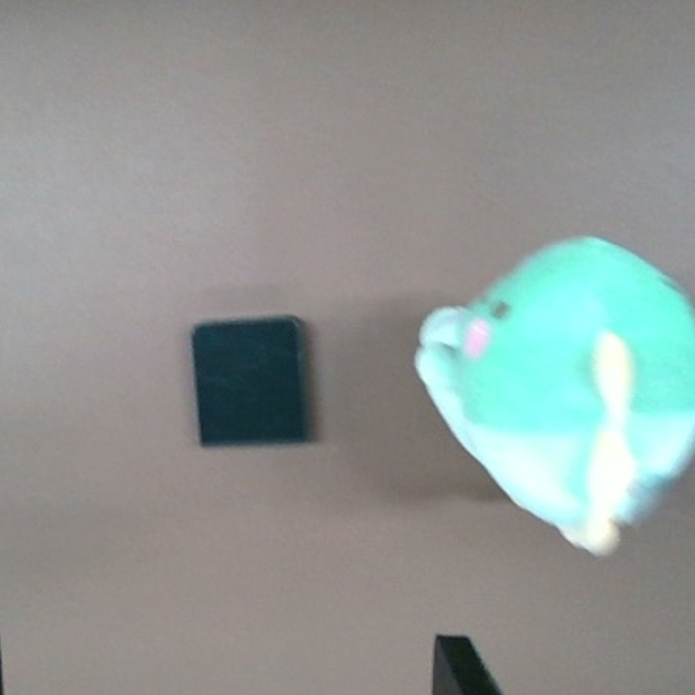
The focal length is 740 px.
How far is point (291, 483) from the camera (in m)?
0.50
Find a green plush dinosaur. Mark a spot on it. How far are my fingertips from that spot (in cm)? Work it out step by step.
Where the fingertips would meet: at (224, 652), depth ≈ 16.4 cm
Green plush dinosaur: at (574, 376), depth ≈ 29.2 cm
Forward = object depth - fingertip depth = 29.2 - 16.4 = 12.8 cm
Right of the fingertips ≈ 13.1 cm
Down from the fingertips ≈ -6.3 cm
Straight-line distance = sqrt(forward^2 + right^2 + down^2) = sqrt(12.8^2 + 13.1^2 + (-6.3)^2) = 19.4 cm
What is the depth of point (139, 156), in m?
0.48
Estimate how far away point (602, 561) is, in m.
0.48
